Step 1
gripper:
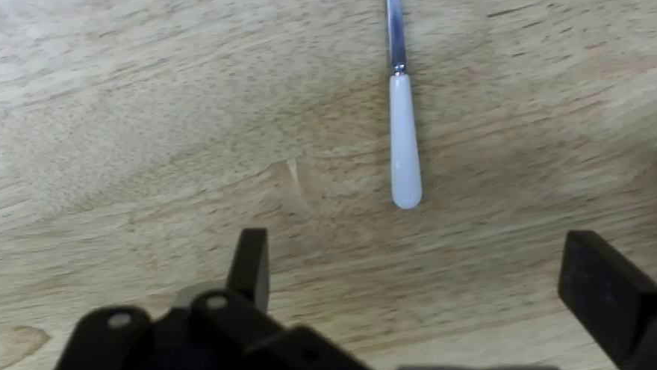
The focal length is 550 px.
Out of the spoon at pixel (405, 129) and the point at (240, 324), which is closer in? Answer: point at (240, 324)
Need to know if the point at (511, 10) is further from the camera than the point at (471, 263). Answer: No
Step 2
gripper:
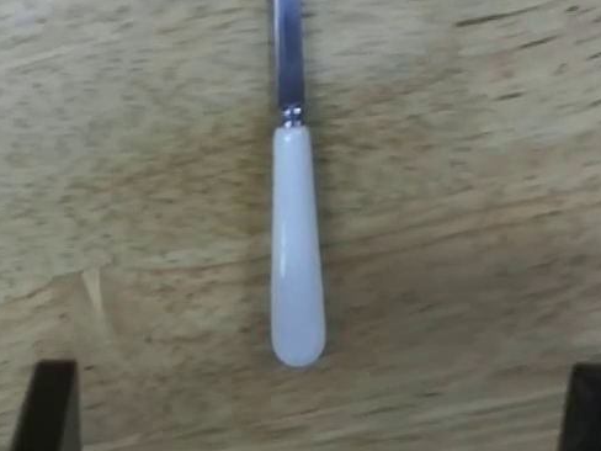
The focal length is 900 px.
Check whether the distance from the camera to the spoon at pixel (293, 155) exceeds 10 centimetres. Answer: Yes
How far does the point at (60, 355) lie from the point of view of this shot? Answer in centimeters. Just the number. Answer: 22.9
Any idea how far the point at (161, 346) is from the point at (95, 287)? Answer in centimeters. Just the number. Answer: 2.4
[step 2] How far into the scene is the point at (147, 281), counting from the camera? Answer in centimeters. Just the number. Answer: 22.7
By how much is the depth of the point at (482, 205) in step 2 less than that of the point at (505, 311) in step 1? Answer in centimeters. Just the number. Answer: 4.4
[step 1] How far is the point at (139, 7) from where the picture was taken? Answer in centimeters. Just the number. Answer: 23.3
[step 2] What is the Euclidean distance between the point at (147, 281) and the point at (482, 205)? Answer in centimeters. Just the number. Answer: 8.5
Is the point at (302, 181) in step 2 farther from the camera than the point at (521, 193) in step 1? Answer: No
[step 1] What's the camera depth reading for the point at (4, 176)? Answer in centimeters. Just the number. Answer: 25.6
